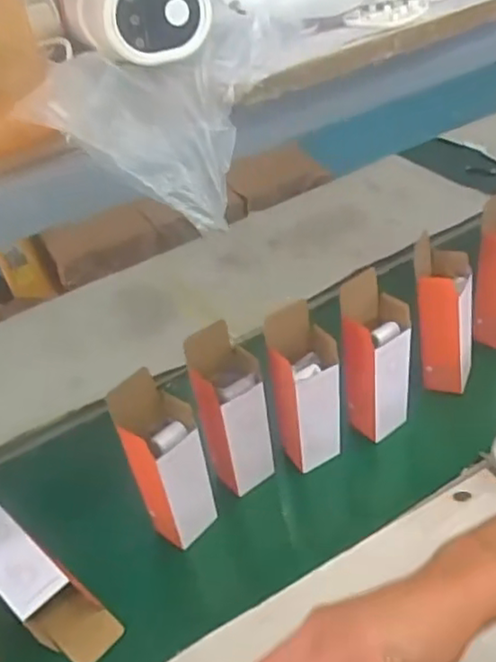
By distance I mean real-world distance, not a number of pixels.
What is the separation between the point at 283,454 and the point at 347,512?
15.5 cm

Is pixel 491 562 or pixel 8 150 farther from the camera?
pixel 491 562

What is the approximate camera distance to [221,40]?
377 mm

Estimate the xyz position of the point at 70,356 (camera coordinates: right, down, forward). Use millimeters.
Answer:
(-300, 44, 1112)

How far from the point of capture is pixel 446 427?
100.5 centimetres

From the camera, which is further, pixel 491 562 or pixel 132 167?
pixel 491 562

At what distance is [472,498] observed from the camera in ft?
2.614

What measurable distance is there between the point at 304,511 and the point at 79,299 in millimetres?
588

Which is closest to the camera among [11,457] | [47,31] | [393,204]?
[47,31]

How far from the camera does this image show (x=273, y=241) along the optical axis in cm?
132.5

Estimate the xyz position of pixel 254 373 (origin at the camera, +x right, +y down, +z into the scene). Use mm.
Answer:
(9, 52, 795)

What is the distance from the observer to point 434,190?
139.0 cm

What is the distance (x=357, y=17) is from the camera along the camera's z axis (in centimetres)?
43.7

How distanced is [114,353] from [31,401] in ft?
0.513

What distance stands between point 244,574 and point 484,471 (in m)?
0.345

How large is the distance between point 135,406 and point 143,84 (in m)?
0.421

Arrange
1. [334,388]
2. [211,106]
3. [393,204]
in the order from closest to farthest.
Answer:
[211,106], [334,388], [393,204]

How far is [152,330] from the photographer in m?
1.178

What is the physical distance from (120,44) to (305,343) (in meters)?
0.487

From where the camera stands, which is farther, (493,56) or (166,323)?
(166,323)

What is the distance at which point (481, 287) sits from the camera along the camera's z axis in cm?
96.1

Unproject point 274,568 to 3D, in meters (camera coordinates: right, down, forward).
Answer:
(0.037, 0.333, 0.908)

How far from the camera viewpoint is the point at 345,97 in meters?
0.431
